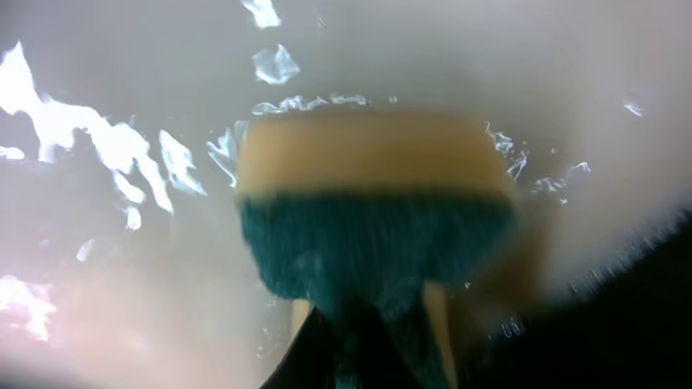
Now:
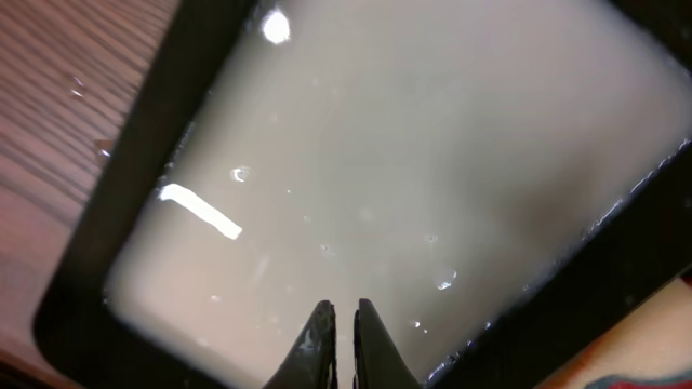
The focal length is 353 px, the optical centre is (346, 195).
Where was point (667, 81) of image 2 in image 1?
out of view
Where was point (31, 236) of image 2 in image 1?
out of view
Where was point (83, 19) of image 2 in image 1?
out of view
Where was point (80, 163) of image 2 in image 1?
out of view
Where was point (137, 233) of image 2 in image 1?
out of view
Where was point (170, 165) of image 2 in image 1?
out of view
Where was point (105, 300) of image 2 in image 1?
out of view
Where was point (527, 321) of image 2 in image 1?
[570, 325]
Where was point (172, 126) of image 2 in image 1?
out of view
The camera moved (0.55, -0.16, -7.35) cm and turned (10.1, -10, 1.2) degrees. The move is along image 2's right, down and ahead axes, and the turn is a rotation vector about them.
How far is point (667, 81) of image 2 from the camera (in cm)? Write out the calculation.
Same point in image 1: out of view, so can't triangulate
Depth by eye ≈ 13.4 cm
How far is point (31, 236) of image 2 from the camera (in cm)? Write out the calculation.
Same point in image 1: out of view, so can't triangulate
Depth by eye ≈ 18.7 cm
